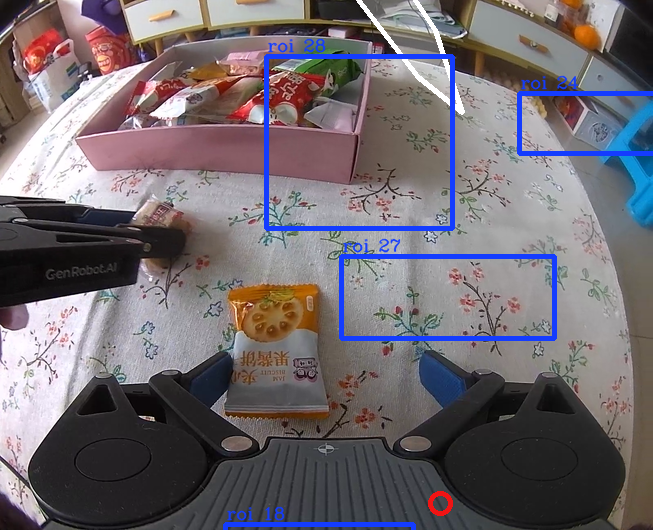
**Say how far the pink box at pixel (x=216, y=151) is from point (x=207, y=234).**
6.3 cm

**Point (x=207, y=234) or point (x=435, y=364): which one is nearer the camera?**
point (x=435, y=364)

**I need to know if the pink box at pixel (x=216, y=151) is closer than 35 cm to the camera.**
yes

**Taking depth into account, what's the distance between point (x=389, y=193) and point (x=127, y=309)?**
19.1 cm

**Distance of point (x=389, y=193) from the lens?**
20.5 cm

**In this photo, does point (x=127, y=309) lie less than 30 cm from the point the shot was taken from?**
yes

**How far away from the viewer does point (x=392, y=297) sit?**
16.9 cm

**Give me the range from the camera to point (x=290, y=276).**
17.4 cm

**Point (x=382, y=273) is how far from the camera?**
17.6 cm

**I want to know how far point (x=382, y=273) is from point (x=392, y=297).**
1.6 cm

